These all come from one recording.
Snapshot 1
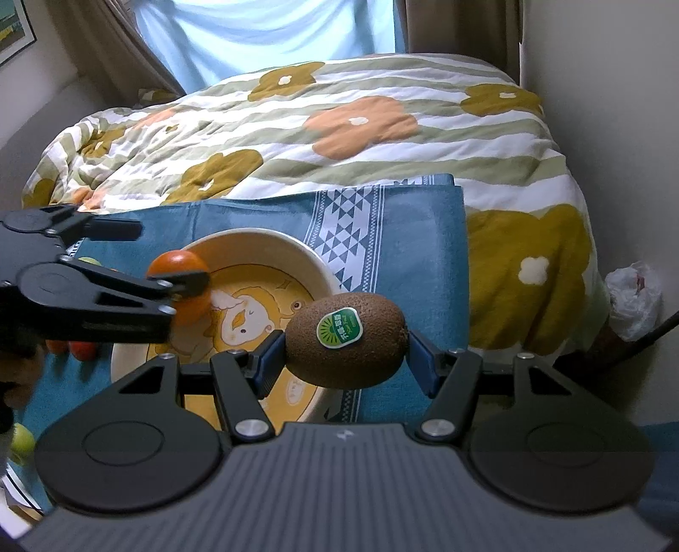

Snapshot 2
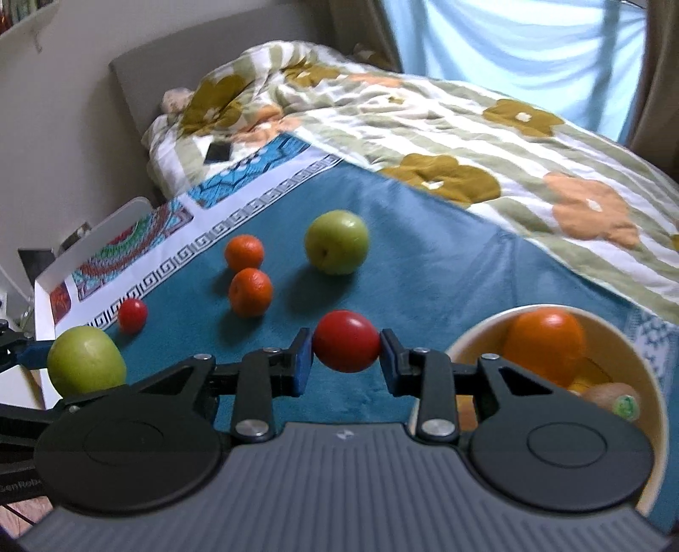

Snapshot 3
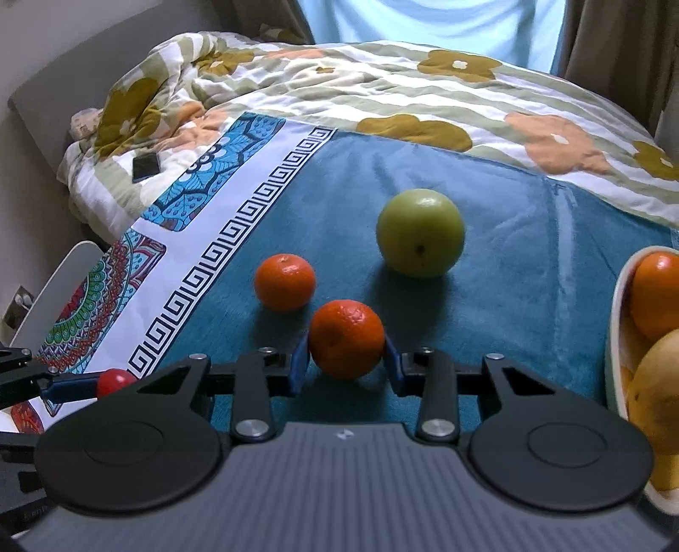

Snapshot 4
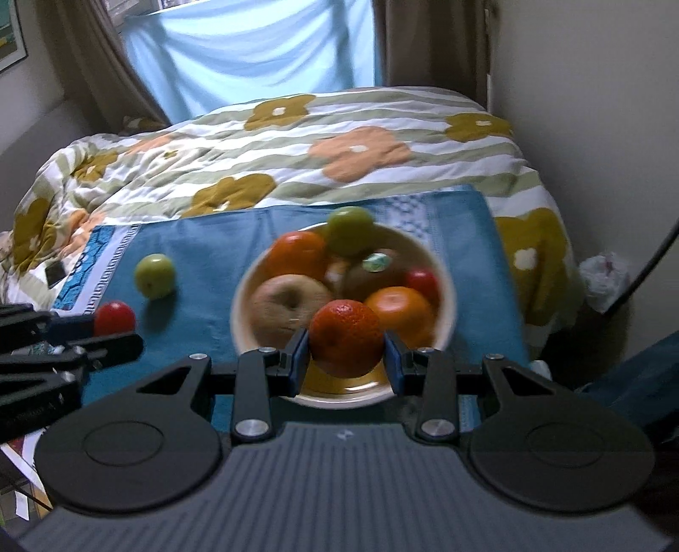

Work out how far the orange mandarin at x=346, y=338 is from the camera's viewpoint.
I'd say 12.1 centimetres.
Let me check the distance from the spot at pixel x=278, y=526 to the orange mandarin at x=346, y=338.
That's roughly 8.9 centimetres.
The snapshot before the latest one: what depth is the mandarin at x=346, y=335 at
12.3 centimetres, roughly.
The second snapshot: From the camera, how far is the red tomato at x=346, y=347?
The camera is 12.2 centimetres from the red tomato at x=346, y=347.
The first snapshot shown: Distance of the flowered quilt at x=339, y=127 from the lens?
It's roughly 73.0 centimetres from the lens.
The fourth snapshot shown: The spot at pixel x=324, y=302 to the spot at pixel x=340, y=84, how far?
Close to 150.5 centimetres.
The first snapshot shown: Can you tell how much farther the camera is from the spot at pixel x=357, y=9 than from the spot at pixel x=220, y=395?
Approximately 100.5 centimetres.
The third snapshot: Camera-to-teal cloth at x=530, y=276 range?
Around 19.1 centimetres.
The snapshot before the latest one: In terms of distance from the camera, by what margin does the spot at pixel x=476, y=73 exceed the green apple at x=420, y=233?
The gap is 64.1 centimetres.
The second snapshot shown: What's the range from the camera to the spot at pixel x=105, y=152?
Close to 100.2 centimetres.
